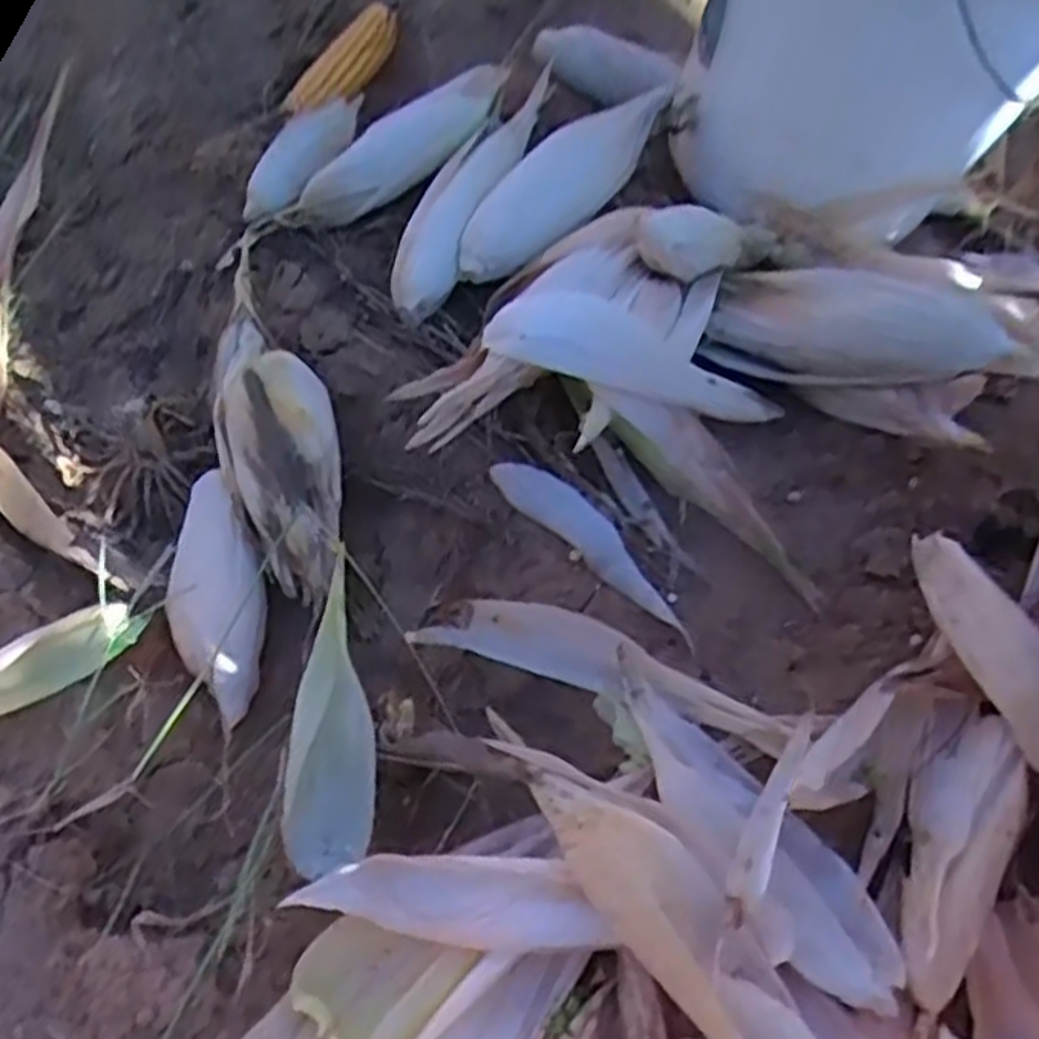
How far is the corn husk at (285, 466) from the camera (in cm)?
65.7
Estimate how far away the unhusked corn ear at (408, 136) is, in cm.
76.0
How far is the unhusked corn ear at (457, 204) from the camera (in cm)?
77.1
